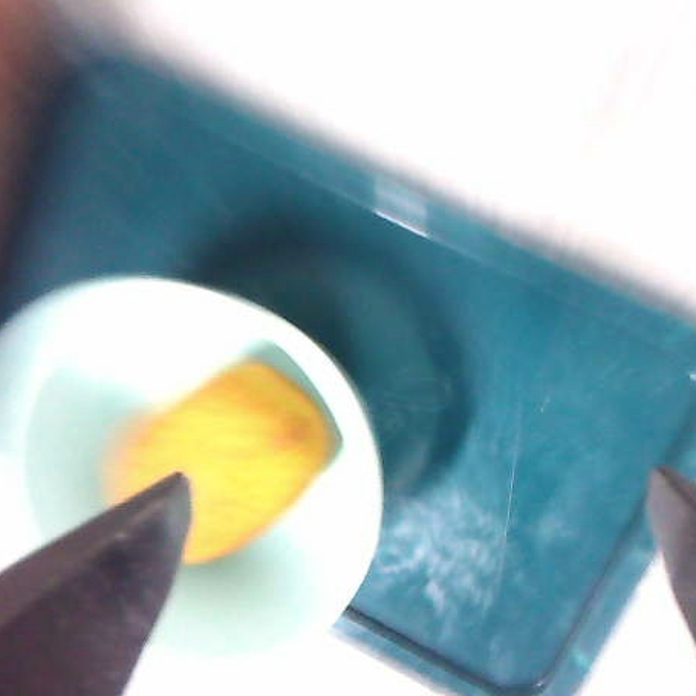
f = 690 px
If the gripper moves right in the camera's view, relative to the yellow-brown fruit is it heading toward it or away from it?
away from it
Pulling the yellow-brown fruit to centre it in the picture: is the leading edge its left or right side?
right
